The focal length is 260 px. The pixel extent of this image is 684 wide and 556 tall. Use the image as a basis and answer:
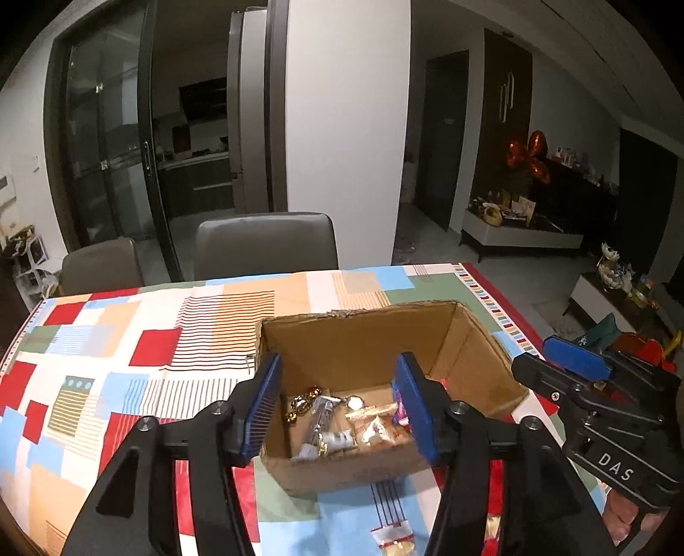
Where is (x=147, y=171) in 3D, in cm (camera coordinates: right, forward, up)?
(-103.7, 103.3, 64.7)

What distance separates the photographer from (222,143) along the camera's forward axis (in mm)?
2828

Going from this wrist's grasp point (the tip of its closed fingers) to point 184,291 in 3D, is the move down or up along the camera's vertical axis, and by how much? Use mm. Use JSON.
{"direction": "up", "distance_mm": 33}

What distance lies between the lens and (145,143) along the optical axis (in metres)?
0.942

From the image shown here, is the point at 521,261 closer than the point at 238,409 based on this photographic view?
No

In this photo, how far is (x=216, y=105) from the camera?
2.457 metres

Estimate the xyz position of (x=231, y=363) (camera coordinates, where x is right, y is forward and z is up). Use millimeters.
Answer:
(-173, 389, -118)

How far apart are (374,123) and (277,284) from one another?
0.995 meters

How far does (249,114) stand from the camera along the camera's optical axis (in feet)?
3.566

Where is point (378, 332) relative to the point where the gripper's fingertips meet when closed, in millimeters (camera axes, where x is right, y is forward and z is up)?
(45, 161, -11)

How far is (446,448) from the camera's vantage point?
6.6 centimetres

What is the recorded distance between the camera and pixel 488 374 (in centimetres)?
24.0

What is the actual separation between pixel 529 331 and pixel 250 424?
0.575 meters

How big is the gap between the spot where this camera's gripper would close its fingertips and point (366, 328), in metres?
0.157

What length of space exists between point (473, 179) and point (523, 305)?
1.258 m

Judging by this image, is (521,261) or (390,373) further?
(521,261)

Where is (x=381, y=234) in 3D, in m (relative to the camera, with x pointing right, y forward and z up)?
(0.243, 1.461, 0.323)

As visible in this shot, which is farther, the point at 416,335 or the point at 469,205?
the point at 469,205

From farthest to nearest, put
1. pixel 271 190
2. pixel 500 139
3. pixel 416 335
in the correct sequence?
pixel 500 139 > pixel 271 190 > pixel 416 335

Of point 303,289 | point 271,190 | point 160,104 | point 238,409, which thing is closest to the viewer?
point 238,409

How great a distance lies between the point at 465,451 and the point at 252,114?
4.827ft

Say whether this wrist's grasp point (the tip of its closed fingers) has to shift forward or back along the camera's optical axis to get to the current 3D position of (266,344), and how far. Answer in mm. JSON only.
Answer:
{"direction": "forward", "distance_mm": 137}

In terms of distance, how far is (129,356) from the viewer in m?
0.371

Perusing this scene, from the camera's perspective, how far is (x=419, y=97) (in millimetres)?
2614

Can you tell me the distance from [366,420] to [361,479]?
0.093m

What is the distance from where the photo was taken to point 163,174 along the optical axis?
2564mm

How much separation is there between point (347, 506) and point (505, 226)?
98.21 inches
